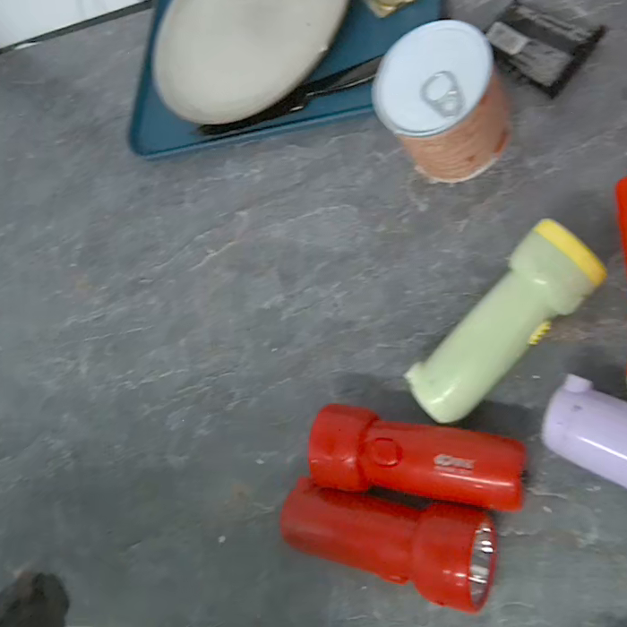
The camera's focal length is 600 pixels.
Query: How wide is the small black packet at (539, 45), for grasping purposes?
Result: roughly 4.5 centimetres
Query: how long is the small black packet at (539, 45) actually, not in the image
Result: roughly 6.6 centimetres
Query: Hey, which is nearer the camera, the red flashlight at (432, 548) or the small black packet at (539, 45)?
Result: the red flashlight
